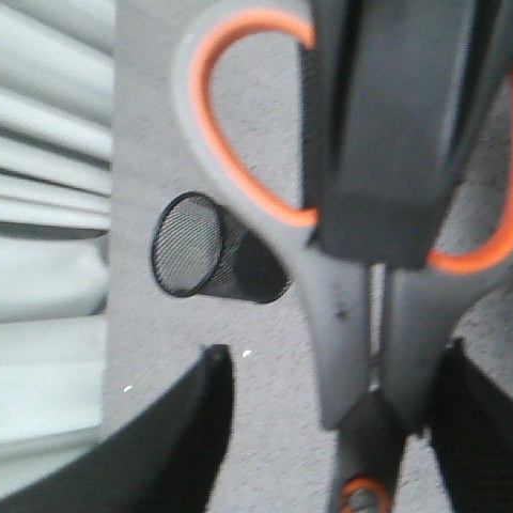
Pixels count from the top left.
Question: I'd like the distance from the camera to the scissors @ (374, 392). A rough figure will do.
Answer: approximately 0.10 m

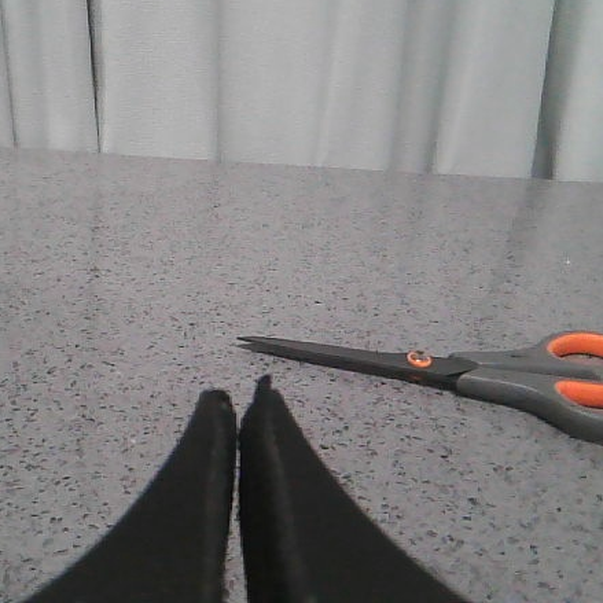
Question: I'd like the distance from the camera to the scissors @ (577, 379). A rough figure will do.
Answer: approximately 0.29 m

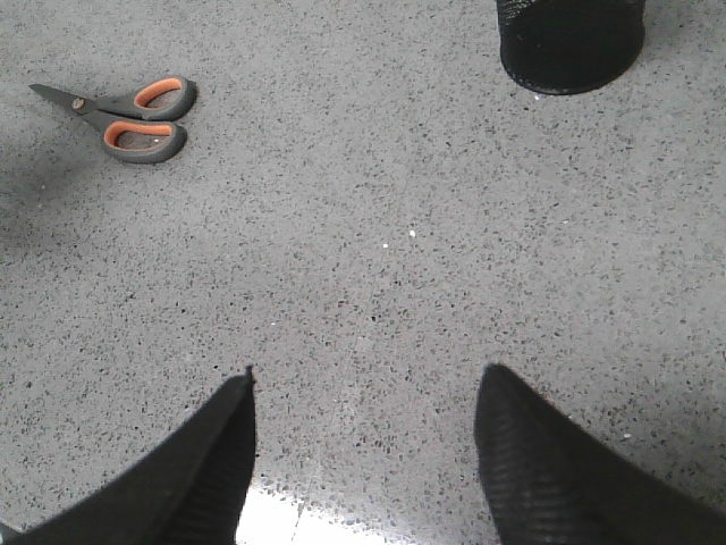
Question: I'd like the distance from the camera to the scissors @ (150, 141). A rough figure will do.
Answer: approximately 0.43 m

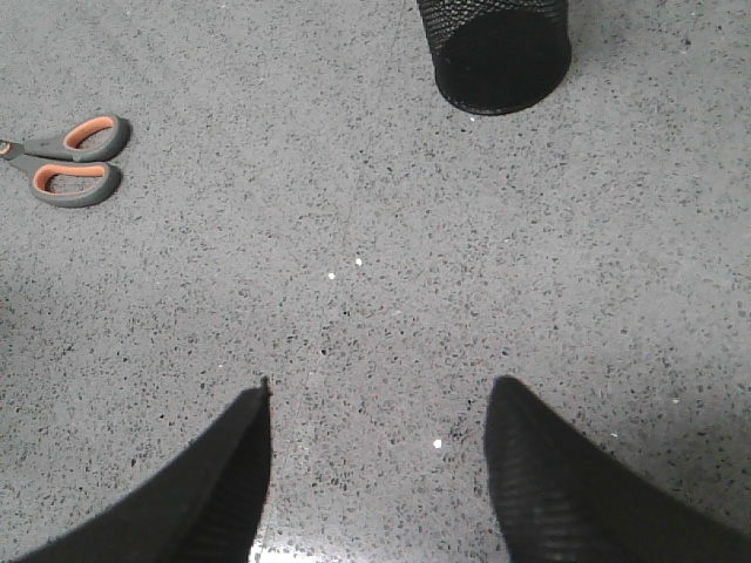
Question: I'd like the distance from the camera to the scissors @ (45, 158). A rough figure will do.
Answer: approximately 0.45 m

